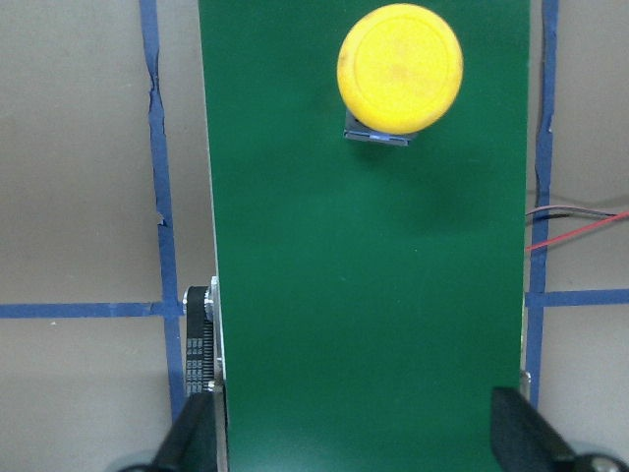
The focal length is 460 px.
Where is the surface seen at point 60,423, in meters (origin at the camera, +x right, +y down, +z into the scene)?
(-0.178, 0.130, 0.317)

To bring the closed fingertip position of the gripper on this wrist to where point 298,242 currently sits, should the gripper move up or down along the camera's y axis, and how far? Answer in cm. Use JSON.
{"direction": "up", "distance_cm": 5.5}

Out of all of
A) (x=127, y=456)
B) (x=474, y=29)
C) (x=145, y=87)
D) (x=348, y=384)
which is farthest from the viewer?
(x=127, y=456)

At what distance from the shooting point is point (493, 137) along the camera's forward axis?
0.211 m

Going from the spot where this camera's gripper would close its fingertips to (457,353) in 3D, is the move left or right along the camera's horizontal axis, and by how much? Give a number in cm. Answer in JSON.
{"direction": "right", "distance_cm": 5.8}

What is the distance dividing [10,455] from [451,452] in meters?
0.303

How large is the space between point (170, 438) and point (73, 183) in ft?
0.740

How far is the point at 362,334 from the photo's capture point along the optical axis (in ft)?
0.743

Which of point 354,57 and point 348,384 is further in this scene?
point 348,384

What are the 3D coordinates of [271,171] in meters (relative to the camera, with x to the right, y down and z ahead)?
(-0.021, -0.030, 0.215)

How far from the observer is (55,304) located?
0.995 feet

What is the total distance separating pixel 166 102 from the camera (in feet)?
0.924

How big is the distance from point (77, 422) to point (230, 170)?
228 mm

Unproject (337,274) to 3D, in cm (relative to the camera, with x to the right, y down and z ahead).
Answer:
(1.0, 1.9, 22.2)

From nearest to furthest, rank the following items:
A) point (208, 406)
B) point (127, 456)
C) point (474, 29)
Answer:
point (208, 406) → point (474, 29) → point (127, 456)

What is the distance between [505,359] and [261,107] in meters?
0.170

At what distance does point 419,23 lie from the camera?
0.504 ft

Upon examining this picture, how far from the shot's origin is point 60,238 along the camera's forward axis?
0.296 m

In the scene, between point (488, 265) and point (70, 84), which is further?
point (70, 84)

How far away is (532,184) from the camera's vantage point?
0.284 meters

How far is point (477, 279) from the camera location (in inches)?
8.71

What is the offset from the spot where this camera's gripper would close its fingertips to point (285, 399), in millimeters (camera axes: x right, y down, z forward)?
(-27, 25, 72)

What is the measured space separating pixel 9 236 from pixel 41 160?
5.5 cm

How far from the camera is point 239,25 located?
0.671 feet

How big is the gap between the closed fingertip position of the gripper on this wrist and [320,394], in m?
0.075

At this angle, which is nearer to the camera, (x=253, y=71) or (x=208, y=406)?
(x=208, y=406)

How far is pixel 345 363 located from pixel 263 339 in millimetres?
42
